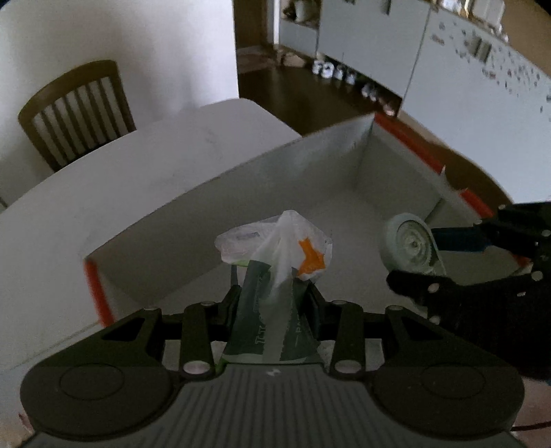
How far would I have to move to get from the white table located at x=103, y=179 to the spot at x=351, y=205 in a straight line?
35.0 centimetres.
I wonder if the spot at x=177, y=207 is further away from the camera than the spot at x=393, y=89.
No.
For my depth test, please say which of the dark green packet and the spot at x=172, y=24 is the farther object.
The spot at x=172, y=24.
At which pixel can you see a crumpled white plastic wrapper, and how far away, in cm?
x=276, y=241, 12.2 centimetres
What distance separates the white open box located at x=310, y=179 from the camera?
24.5 centimetres.
